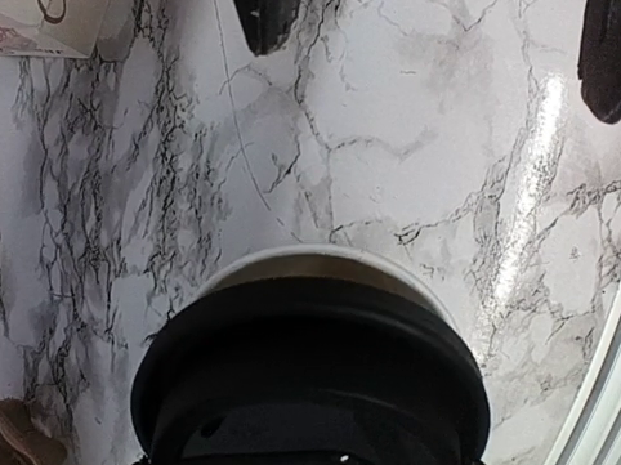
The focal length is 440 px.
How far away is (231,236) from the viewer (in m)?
0.23

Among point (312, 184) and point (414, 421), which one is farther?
point (312, 184)

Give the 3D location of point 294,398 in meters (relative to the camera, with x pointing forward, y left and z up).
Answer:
(0.068, 0.003, -0.027)

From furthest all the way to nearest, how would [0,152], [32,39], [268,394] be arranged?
[0,152] > [32,39] > [268,394]

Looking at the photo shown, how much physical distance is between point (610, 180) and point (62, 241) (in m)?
0.32

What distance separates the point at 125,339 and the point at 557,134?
0.883 ft

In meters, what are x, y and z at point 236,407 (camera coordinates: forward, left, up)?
(0.069, 0.013, -0.030)

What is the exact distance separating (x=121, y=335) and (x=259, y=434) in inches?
7.66

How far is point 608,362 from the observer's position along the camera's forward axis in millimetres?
206

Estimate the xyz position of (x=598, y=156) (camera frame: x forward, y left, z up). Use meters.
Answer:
(0.201, -0.157, 0.044)

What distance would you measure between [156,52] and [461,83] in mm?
169

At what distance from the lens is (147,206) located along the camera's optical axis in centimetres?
23.0

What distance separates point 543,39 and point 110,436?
355mm

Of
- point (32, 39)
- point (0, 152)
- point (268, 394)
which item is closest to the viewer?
point (268, 394)

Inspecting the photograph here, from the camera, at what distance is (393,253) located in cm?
21.6

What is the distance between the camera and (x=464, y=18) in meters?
0.21

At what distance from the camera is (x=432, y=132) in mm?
211

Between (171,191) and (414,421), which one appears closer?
(414,421)

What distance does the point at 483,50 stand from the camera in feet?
0.68

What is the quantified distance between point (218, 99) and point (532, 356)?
219mm

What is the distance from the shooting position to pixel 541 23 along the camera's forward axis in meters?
0.20

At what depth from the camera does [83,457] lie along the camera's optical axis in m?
0.25

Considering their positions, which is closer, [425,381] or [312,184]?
[425,381]
